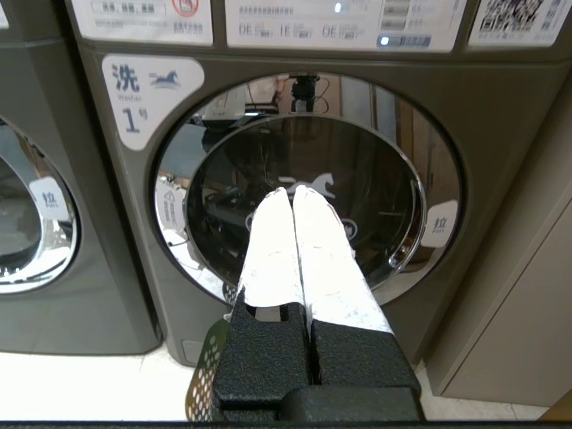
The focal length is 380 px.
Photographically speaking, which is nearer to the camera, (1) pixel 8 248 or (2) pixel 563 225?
(2) pixel 563 225

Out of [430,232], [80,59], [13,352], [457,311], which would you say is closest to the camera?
[80,59]

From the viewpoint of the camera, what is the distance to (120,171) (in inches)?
26.19

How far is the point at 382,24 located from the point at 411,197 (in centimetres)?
28.9

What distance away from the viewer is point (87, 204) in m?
0.73

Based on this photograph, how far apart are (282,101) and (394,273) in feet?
1.32

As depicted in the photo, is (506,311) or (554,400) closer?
(506,311)

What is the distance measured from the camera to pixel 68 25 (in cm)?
55.1

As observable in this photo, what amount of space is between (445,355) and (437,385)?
4.46 inches

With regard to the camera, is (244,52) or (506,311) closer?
(244,52)

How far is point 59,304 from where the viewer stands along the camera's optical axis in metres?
0.91

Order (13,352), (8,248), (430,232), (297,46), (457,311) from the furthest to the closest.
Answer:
1. (13,352)
2. (457,311)
3. (8,248)
4. (430,232)
5. (297,46)

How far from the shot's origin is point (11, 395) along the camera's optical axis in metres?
0.99

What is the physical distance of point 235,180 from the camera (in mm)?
647

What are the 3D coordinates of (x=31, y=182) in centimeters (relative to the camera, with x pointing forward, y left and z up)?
(68.3, 46.6, 6.0)

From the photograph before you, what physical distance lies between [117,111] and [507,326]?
33.56 inches

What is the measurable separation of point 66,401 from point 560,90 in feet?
4.10

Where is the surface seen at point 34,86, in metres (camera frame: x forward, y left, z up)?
(0.569, 0.384, 0.196)

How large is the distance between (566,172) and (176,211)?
62.8 centimetres

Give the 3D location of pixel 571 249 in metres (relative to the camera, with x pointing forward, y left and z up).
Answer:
(0.687, -0.478, -0.059)

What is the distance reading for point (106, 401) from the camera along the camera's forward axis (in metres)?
0.99

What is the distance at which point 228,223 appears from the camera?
27.81 inches

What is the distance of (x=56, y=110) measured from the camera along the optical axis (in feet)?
1.97
